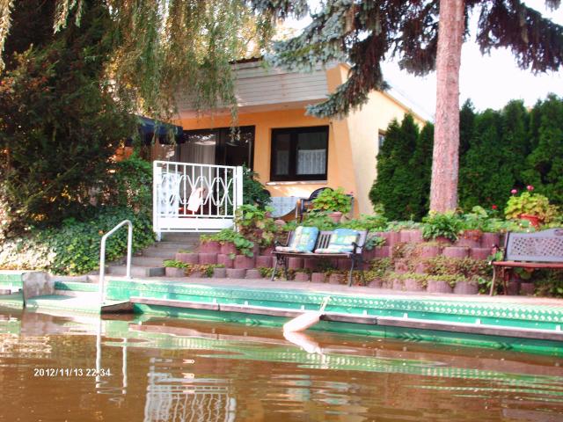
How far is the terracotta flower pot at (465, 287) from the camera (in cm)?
805.5
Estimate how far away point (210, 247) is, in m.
10.406
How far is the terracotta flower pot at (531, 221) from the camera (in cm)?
930.5
